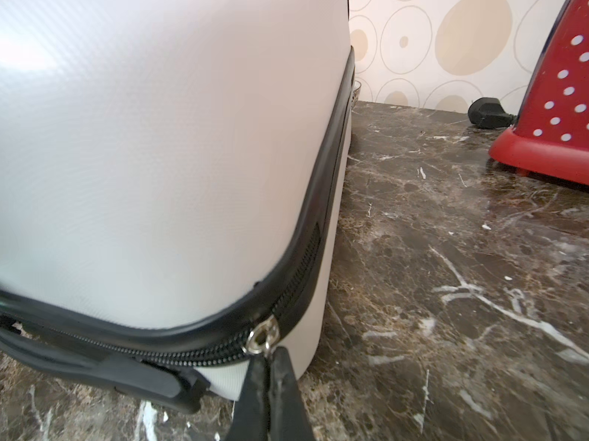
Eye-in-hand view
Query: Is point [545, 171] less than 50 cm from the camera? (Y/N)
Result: Y
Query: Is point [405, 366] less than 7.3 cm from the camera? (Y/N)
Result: N
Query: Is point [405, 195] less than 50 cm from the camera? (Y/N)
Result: Y
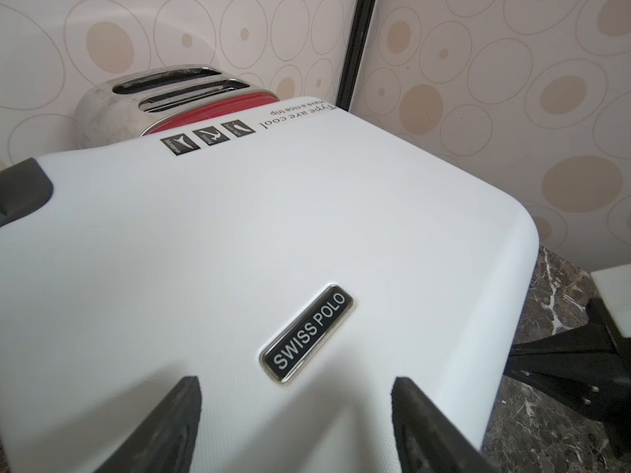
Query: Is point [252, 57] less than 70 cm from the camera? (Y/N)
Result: Y
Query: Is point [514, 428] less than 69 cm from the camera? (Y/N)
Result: Y
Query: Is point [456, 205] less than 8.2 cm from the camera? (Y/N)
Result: N
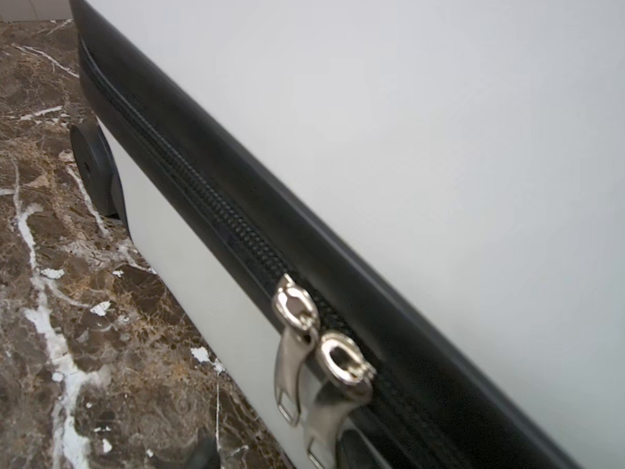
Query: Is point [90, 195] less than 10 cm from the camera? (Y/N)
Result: N
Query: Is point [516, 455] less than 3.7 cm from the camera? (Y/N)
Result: N
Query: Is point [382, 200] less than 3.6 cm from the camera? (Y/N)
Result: N
